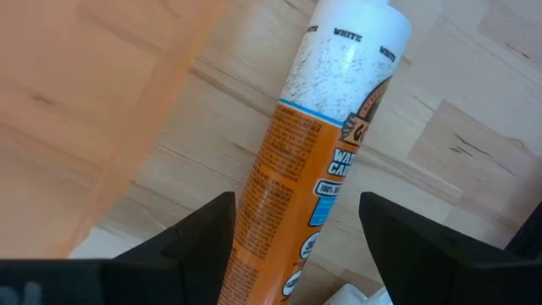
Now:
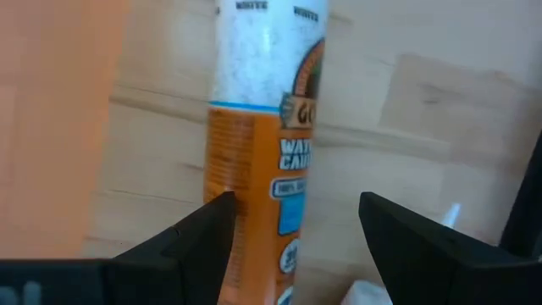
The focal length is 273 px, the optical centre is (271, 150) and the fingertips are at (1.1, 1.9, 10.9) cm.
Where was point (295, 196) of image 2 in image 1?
[330, 197]
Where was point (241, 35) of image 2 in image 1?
[331, 55]
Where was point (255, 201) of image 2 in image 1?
[298, 192]
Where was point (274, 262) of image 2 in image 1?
[297, 246]
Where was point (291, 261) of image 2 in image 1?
[308, 250]
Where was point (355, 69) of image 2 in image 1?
[403, 105]
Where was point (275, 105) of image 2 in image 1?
[341, 120]
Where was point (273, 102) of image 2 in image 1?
[340, 117]
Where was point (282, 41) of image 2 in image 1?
[363, 70]
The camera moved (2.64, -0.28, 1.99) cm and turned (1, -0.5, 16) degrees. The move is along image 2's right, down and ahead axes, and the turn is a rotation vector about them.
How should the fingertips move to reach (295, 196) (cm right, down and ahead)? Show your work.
Same point in image 1: (330, 197)
Lens distortion: small
Corrected for the turn = (330, 197) rotated by (-1, 0.5, -16) degrees = (344, 183)
Shift in x = 344 - 295 = 49 px
Pixels from centre = 344 - 271 = 73 px
Depth = (focal length × move right - pixels from centre × move ahead) / shift = (273 × 2.64 - 73 × 1.99) / 49 = (720.72 - 145.27) / 49 = 575.45 / 49 = 11.7 cm
Right of the camera = (x - centre x) × depth / focal length = (295 - 271) × 11.7 / 273 = 1.0 cm
Down from the camera = (y - centre y) × depth / focal length = (196 - 150) × 11.7 / 273 = 2.0 cm
From the fingertips = (right, down, depth) - fingertips = (1.0, 2.0, 11.7) - (1.1, 1.9, 10.9) = (-0.1, 0.1, 0.8) cm
Would closing now pinch that exact spot? maybe
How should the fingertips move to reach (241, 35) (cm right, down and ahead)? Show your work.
Same point in image 1: (331, 55)
Lens distortion: small
Corrected for the turn = (331, 55) rotated by (-1, 0.5, -16) degrees = (305, 47)
Shift in x = 305 - 241 = 64 px
Pixels from centre = 305 - 271 = 34 px
Depth = (focal length × move right - pixels from centre × move ahead) / shift = (273 × 2.64 - 34 × 1.99) / 64 = (720.72 - 67.66) / 64 = 653.06 / 64 = 10.2 cm
Right of the camera = (x - centre x) × depth / focal length = (241 - 271) × 10.2 / 273 = -1.1 cm
Down from the camera = (y - centre y) × depth / focal length = (35 - 150) × 10.2 / 273 = -4.3 cm
From the fingertips = (right, down, depth) - fingertips = (-1.1, -4.3, 10.2) - (1.1, 1.9, 10.9) = (-2.2, -6.2, -0.7) cm
Would closing now pinch that exact spot? no
